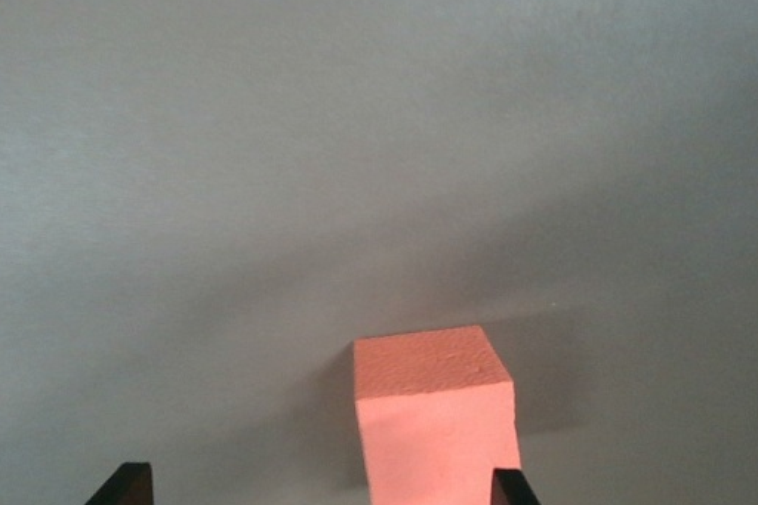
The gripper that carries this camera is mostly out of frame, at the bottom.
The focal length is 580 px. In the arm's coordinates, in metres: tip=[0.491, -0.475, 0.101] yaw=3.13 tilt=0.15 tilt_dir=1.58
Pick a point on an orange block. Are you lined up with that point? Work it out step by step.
Orange block: at (434, 391)
Where the gripper would land: (335, 363)
Error right in the image ~ 0.039 m
Error up in the image ~ 0.010 m, after correcting for the viewing angle (in raw pixels, the point is below the landing spot)
Image right, in the arm's axes = (cos(yaw), sin(yaw)) = (cos(3.13), sin(3.13)) = (-1.000, 0.012)
Image up, in the arm's axes = (-sin(yaw), cos(yaw)) = (-0.012, -1.000)
Move = error right * image right + error up * image up = 0.039 * (-1.000, 0.012) + 0.010 * (-0.012, -1.000) = (-0.039, -0.010) m
Target = tip + move = (0.491, -0.475) + (-0.039, -0.010) = (0.452, -0.485) m
Distance to move = sqrt((-0.039)**2 + (-0.010)**2) = 0.040 m
Lined up (within 0.02 m)? 0.040 >= 0.02, so no
